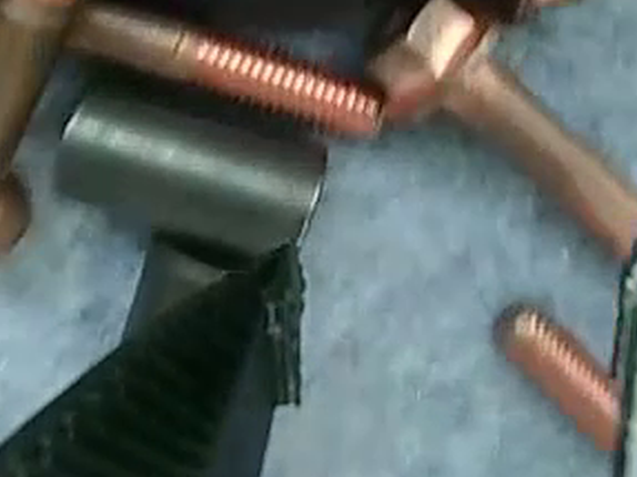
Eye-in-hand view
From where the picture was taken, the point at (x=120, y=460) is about 10cm away.
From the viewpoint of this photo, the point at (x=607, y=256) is 15cm away.
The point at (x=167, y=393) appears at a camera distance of 11cm.
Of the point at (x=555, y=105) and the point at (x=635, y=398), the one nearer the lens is the point at (x=635, y=398).
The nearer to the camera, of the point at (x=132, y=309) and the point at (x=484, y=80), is the point at (x=484, y=80).
